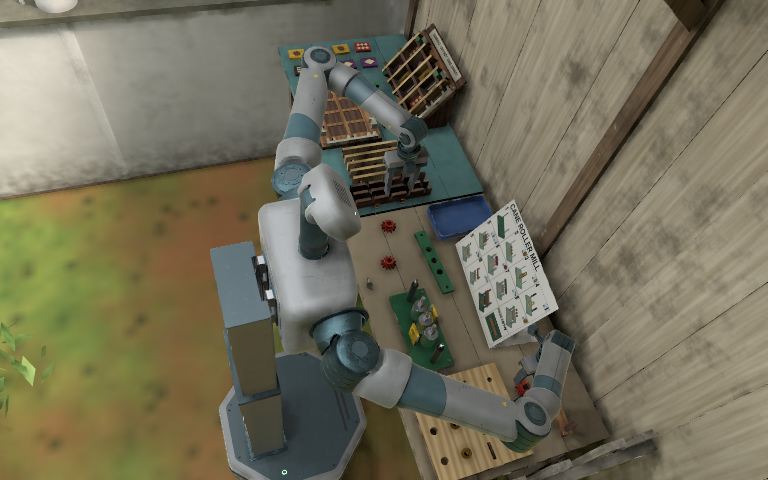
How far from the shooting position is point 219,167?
10.470ft

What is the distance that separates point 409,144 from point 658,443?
111.5 cm

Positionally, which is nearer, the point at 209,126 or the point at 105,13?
the point at 105,13

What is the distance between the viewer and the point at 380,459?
8.007 feet

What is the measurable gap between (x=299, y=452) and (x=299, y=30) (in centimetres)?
185.5

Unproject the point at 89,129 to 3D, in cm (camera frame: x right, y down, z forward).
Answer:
(-142.2, -53.3, 271.9)

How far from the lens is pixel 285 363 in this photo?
92.35 inches

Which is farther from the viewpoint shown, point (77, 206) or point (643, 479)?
point (77, 206)

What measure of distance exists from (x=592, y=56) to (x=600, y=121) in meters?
0.179

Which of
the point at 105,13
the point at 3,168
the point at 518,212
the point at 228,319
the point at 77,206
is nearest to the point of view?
the point at 228,319

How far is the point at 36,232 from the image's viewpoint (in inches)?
111.24

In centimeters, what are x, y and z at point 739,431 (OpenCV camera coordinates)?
(84.2, 45.4, 133.4)

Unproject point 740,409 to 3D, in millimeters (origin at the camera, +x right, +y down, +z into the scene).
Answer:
(835, 397, 1319)

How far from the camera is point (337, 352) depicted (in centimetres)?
114.6

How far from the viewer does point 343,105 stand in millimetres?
2426

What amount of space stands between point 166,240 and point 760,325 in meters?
2.563

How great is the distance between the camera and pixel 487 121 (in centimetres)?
219.2

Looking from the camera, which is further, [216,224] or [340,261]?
[216,224]

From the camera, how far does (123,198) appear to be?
299.9 centimetres

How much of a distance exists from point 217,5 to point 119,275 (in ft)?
4.460

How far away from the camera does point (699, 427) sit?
1453mm

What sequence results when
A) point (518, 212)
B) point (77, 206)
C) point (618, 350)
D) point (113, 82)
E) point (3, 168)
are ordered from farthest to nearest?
point (77, 206) → point (3, 168) → point (113, 82) → point (518, 212) → point (618, 350)

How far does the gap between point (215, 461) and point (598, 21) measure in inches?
84.71
